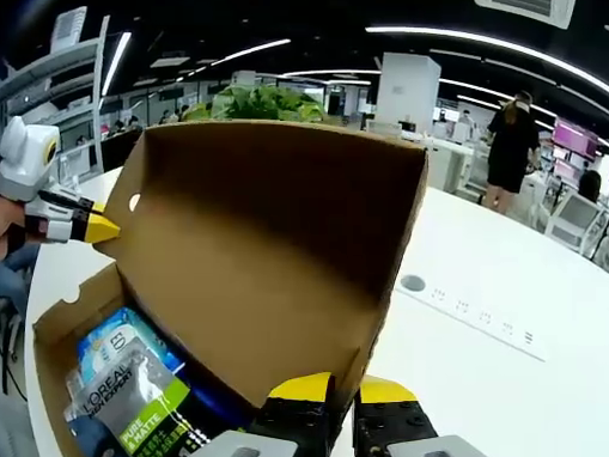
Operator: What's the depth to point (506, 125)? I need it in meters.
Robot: 1.680 meters
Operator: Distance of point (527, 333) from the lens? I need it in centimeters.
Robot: 24.9 centimeters
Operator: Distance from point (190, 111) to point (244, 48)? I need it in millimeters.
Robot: 5561 millimeters
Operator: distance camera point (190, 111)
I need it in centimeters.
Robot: 53.1 centimeters
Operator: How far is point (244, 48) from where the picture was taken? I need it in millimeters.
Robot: 4486 millimeters
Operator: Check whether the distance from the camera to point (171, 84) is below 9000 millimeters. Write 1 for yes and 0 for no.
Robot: 1
